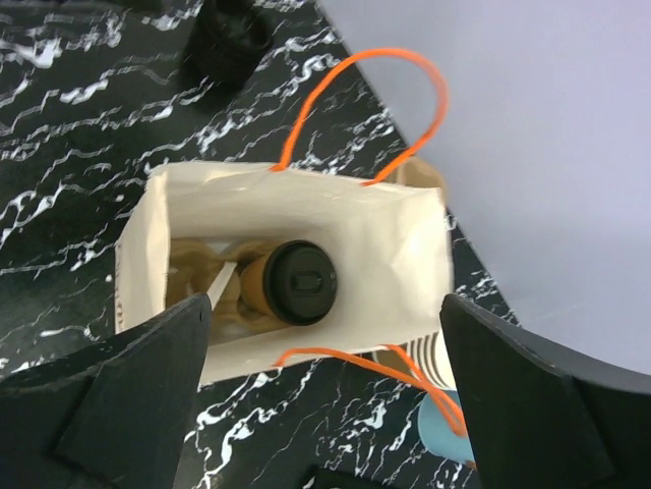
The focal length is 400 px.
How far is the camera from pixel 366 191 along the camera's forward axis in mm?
310

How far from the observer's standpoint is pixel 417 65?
1.974 feet

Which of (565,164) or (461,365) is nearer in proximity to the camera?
(461,365)

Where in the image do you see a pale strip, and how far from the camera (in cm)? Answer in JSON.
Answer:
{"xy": [223, 280], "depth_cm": 41.0}

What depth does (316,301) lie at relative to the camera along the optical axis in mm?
408

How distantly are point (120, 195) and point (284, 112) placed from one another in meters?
0.255

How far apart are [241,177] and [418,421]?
0.504 metres

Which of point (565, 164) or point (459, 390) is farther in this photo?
point (565, 164)

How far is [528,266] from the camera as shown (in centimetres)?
68.4

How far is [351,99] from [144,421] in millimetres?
629

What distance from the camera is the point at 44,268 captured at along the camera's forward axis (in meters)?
0.396

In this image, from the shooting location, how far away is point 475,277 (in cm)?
73.1

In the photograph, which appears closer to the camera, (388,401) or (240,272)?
(240,272)

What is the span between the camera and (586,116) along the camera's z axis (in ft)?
1.614

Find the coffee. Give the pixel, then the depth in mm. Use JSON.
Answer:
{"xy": [258, 289], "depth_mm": 412}

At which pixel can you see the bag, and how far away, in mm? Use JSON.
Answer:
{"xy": [407, 256], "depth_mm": 339}

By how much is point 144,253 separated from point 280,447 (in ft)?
1.200

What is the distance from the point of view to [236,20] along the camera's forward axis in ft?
1.611

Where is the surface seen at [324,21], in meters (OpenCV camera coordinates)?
(-0.007, -0.373, 0.651)

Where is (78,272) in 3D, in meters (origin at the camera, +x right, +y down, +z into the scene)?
(-0.261, 0.025, 0.411)
